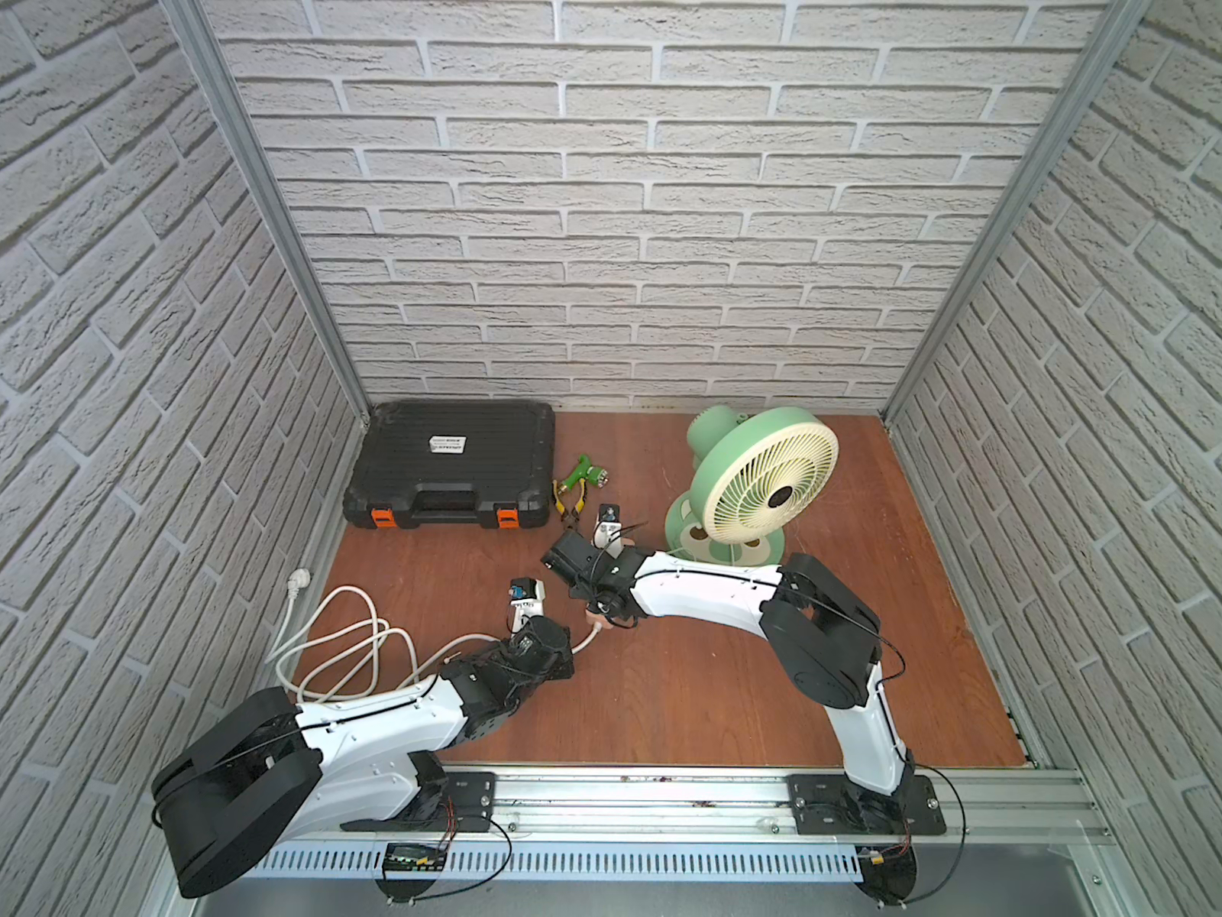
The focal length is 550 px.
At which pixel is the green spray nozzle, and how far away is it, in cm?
(584, 468), 109.4 cm
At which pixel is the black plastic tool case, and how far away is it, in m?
(426, 462), 1.062 m
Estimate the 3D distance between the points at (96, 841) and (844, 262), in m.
1.326
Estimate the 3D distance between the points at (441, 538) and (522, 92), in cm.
72.9
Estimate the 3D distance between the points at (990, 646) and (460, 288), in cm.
113.8
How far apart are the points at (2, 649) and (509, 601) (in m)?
0.495
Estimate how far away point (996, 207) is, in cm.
90.4
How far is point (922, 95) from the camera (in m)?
0.790
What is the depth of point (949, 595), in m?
0.958
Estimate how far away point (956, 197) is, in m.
0.902
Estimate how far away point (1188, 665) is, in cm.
63.4
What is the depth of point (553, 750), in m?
0.804
